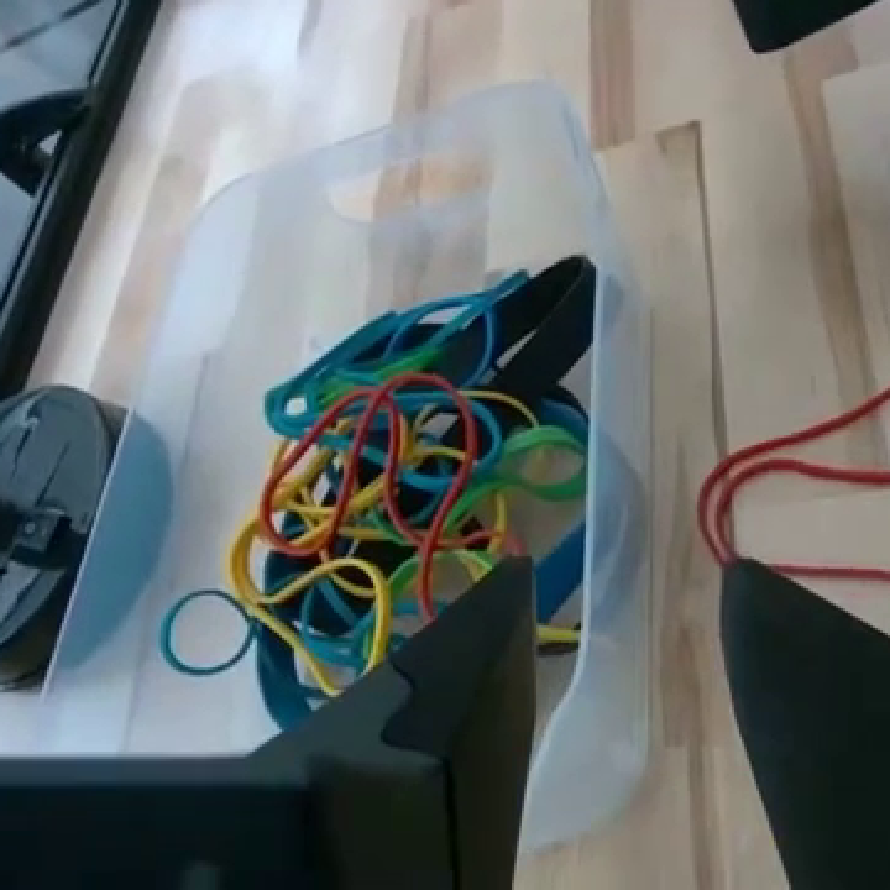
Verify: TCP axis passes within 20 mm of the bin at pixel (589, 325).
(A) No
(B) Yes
(B)
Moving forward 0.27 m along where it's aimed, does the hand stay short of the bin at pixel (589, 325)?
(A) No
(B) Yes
(A)
